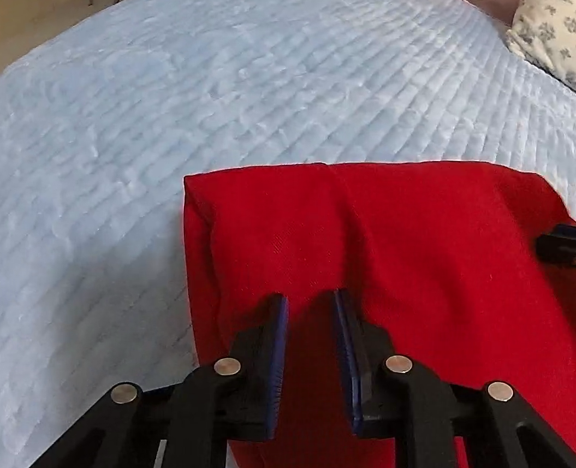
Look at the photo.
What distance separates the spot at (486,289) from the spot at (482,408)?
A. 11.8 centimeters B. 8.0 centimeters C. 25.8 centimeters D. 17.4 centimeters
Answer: B.
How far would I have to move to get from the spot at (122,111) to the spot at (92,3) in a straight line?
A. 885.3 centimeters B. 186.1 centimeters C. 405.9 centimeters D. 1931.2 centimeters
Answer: B.
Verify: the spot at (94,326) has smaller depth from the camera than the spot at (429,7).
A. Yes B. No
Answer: A.
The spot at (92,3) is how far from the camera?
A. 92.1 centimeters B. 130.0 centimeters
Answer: B.
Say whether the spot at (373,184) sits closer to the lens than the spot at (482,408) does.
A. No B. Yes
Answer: A.
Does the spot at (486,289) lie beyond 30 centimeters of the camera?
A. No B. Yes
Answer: A.
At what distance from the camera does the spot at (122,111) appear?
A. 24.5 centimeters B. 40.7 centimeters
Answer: A.
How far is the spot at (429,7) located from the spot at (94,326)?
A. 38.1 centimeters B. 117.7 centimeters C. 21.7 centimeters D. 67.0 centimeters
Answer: D.
